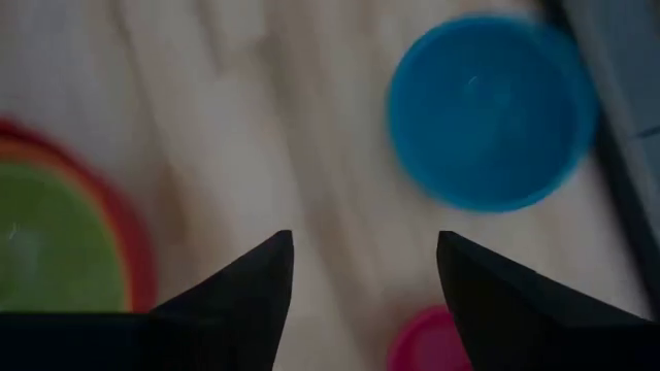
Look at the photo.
What's the depth to the spot at pixel 519,323? Give it in centimetres. Reply in plain English.
Approximately 6.5 centimeters.
distance the spot at pixel 573,164 and the spot at pixel 46,116
Give it in centimetres. Reply in plain English.
About 45.4 centimeters, straight-line.
Tell me the distance between the camera and the spot at pixel 573,164. Give it in centimetres. Reply in plain English.
Its depth is about 23.4 centimeters.
Which object, the spot at pixel 475,289 or the spot at pixel 46,116, has more distance to the camera? Reply in plain English.
The spot at pixel 46,116 is the farther one.
If I'm looking through this camera, how far away is the spot at pixel 556,239? Give it in centimetres. Reply in plain English.
Approximately 29.2 centimeters.
Quick check: how far is the spot at pixel 556,239 from the spot at pixel 475,289? Give it in centimetres. Reply in plain English.
About 26.7 centimeters apart.
